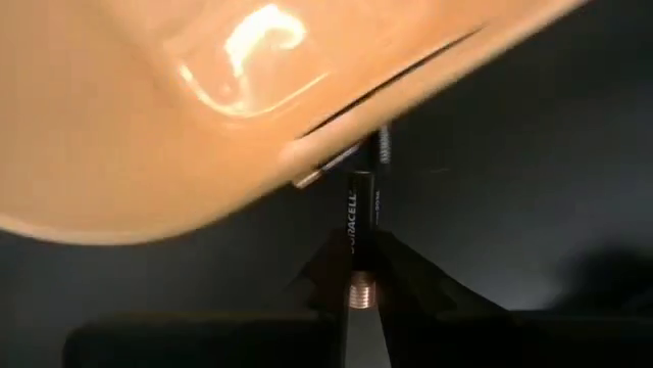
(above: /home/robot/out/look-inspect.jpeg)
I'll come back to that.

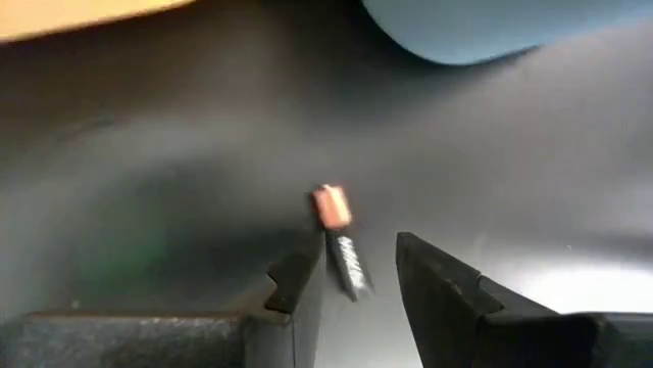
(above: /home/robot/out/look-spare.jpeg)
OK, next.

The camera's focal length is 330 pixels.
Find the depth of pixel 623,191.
23.4 cm
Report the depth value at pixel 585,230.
22.0 cm
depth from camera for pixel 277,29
13.6 cm
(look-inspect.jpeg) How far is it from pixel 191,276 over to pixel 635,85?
29.2 cm
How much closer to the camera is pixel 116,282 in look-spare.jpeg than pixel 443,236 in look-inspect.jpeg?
8.8 cm
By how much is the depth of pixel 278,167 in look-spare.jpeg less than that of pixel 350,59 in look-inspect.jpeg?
4.4 cm
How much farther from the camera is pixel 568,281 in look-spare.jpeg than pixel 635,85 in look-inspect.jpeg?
3.1 cm
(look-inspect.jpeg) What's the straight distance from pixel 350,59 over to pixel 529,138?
11.5 cm
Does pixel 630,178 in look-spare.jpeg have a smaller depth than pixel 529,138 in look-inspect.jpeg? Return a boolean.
false
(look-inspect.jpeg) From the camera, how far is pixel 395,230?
20.9 cm
